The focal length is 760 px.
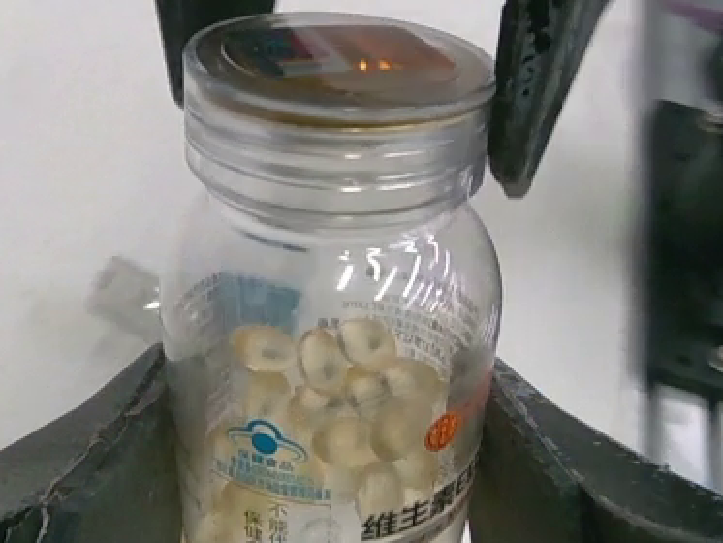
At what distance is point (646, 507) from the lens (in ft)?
0.243

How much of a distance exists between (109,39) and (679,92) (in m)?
0.358

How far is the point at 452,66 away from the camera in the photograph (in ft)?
0.296

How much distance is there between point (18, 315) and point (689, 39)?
46.6 cm

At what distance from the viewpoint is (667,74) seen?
1.658ft

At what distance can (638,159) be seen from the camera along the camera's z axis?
0.452 m

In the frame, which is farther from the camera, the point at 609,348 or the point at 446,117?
the point at 609,348

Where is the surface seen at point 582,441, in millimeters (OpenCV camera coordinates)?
(28, 21, 96)

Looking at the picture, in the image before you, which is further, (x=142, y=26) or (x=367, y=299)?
(x=142, y=26)

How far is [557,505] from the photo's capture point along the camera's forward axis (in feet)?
0.268

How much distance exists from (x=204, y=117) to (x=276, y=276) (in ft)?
0.064

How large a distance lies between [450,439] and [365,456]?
0.013 metres

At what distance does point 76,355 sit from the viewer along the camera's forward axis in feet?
1.055

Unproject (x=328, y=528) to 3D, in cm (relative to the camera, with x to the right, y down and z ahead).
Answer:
(-0.5, 3.5, 10.3)

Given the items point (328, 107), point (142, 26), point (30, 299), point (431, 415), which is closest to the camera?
point (328, 107)

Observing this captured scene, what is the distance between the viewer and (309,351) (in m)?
0.091

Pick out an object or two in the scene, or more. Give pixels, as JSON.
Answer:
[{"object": "clear pill bottle", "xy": [330, 381]}]

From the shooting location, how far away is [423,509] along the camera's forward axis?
10.7cm
